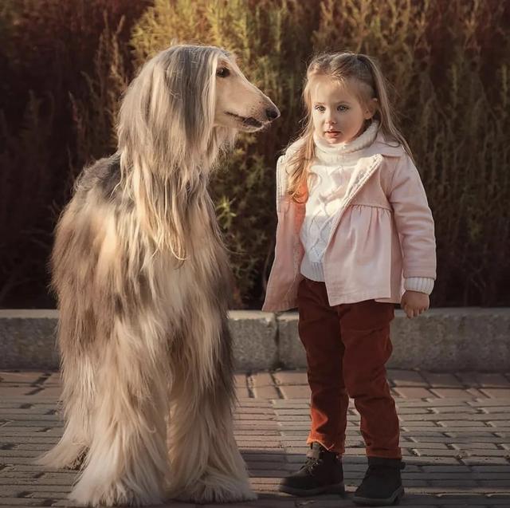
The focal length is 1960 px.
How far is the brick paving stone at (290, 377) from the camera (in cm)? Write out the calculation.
Opposite edges: (274, 378), (307, 377)
Actual span ~ 17.9 cm
Span in the image = sqrt((307 - 274)**2 + (378 - 377)**2) = 33 px
Depth = focal length * actual span / span in the image = 1960 * 17.9 / 33 = 1063.2 cm
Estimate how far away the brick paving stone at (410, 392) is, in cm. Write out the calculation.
Opposite edges: (394, 393), (431, 393)
Actual span ~ 19.1 cm
Span in the image = 431 - 394 = 37 px
Depth = focal length * actual span / span in the image = 1960 * 19.1 / 37 = 1011.8 cm
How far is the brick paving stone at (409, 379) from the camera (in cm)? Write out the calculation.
Opposite edges: (388, 381), (426, 381)
Actual span ~ 20.9 cm
Span in the image = 426 - 388 = 38 px
Depth = focal length * actual span / span in the image = 1960 * 20.9 / 38 = 1078.0 cm
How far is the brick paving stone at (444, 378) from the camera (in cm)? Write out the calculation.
Opposite edges: (423, 380), (461, 381)
Actual span ~ 20.4 cm
Span in the image = sqrt((461 - 423)**2 + (381 - 380)**2) = 38 px
Depth = focal length * actual span / span in the image = 1960 * 20.4 / 38 = 1052.2 cm
